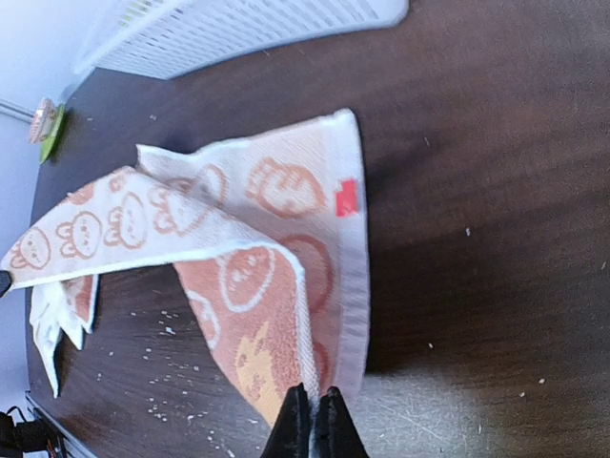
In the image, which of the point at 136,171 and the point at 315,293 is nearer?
the point at 315,293

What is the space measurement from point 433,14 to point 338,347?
0.729 ft

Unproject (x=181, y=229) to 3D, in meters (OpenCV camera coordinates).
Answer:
(-0.093, 0.002, 0.223)

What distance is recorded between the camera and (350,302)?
0.564 ft

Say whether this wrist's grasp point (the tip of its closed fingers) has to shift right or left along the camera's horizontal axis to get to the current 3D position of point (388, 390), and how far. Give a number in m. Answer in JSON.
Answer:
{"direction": "right", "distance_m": 0.040}

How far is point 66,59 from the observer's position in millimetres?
508

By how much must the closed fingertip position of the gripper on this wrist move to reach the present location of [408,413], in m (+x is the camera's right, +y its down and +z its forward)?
(0.050, 0.044, 0.053)

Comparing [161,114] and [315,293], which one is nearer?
[315,293]

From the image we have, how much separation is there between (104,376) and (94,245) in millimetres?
160

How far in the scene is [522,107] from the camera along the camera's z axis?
5.62 inches

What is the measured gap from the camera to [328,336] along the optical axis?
0.171 m

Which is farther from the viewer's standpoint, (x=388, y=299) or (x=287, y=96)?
(x=287, y=96)

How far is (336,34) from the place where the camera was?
0.702 feet

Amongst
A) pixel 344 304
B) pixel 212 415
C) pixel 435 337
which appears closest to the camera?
pixel 435 337

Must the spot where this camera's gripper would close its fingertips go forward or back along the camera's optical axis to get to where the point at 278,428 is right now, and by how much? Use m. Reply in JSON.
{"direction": "back", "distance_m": 0.025}

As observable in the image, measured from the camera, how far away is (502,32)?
152mm

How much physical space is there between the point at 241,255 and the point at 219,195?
0.184 feet

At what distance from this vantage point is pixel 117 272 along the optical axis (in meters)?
0.301

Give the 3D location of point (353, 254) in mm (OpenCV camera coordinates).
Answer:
(24, 15, 177)

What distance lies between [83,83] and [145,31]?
559mm

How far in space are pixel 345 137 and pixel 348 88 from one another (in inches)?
1.52

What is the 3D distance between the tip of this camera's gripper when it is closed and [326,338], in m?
0.079

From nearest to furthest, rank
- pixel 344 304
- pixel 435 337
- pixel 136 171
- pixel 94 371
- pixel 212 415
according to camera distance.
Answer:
pixel 435 337 < pixel 344 304 < pixel 212 415 < pixel 136 171 < pixel 94 371

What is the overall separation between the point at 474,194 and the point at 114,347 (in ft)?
1.164

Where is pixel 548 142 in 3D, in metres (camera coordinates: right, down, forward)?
(0.125, -0.044, 0.134)

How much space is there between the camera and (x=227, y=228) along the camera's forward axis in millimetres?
205

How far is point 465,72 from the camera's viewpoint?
162 millimetres
